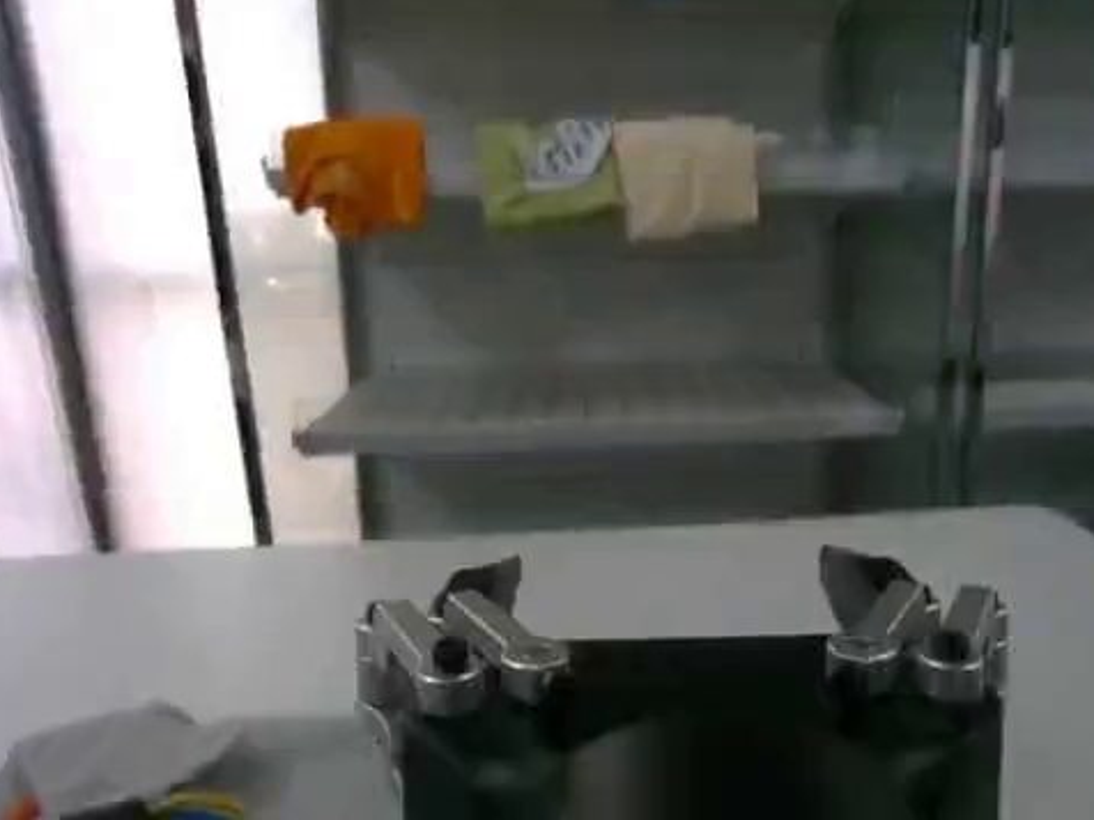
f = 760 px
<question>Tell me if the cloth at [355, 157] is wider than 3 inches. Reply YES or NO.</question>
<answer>YES</answer>
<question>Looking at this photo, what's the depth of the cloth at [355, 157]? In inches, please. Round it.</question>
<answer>40 inches</answer>
